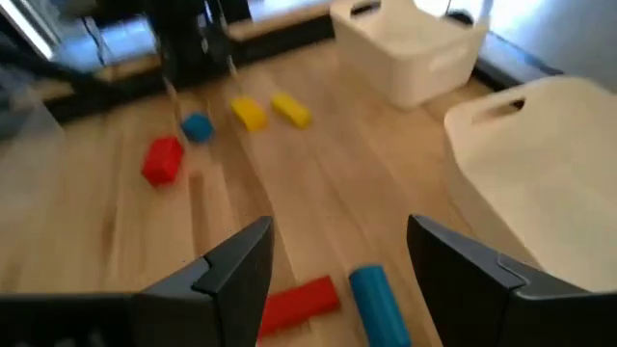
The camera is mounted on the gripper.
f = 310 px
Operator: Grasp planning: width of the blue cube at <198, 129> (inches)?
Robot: 1.4
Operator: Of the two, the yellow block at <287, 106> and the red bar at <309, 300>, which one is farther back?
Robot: yellow block
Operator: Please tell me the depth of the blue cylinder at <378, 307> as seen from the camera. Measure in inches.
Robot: 9.1
